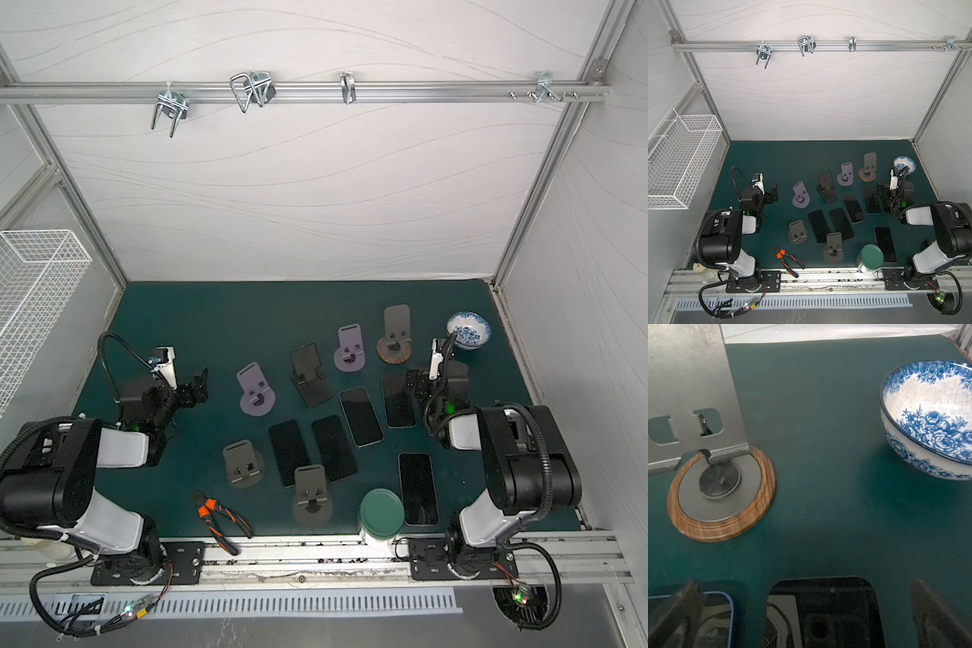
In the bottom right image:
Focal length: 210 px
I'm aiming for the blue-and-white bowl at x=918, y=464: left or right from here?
Should be right.
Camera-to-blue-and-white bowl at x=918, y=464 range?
It's 16.7 centimeters away.
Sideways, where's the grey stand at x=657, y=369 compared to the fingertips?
8.0 centimeters left.
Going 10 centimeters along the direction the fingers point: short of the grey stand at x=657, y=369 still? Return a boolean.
false
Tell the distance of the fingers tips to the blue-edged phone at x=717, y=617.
That's about 8.0 centimeters.
